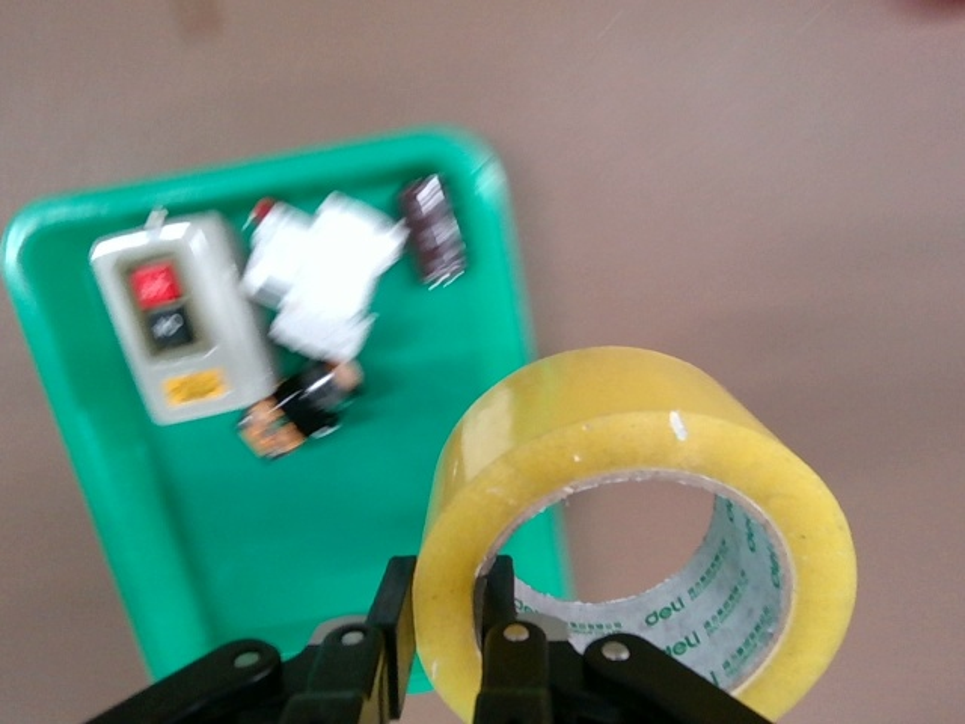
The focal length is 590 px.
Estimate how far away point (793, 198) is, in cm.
33.3
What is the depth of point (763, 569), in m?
0.158
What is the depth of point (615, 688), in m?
0.101
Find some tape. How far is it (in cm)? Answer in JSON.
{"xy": [756, 614], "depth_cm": 16.0}
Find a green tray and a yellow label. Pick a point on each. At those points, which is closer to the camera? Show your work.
Green tray: at (229, 543), depth ≈ 37.3 cm
Yellow label: at (199, 385), depth ≈ 29.7 cm
Comparison: 29.7 < 37.3
Answer: yellow label
